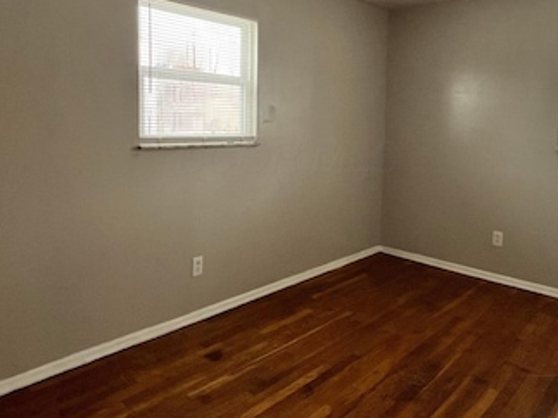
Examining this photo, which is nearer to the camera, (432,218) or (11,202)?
(11,202)

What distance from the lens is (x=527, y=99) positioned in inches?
136

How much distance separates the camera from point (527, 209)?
3591 millimetres

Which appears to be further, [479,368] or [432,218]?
[432,218]

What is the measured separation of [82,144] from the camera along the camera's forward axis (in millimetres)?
2321

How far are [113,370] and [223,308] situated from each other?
91cm

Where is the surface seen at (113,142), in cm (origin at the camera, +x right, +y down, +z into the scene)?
(-94, -39, 244)

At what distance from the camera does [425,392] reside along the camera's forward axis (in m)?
2.30

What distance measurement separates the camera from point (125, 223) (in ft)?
8.48

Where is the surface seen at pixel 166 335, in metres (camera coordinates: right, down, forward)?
(-0.71, 0.78, 2.87)

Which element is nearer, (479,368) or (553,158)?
(479,368)

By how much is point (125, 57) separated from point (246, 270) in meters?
1.75

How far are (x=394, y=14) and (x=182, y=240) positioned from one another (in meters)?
3.12

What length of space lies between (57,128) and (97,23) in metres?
0.61

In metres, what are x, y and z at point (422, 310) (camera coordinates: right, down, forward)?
(1.07, 0.72, 3.26)

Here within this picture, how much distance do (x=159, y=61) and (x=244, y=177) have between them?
3.37ft

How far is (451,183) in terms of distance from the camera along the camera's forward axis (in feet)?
13.2

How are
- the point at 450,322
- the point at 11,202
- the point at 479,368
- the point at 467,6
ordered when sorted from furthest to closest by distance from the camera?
the point at 467,6 → the point at 450,322 → the point at 479,368 → the point at 11,202

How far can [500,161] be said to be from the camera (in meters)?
3.68

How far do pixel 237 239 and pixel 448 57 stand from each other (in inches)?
101

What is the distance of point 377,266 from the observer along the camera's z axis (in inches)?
166

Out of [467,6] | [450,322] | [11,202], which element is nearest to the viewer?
[11,202]

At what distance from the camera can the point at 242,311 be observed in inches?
127
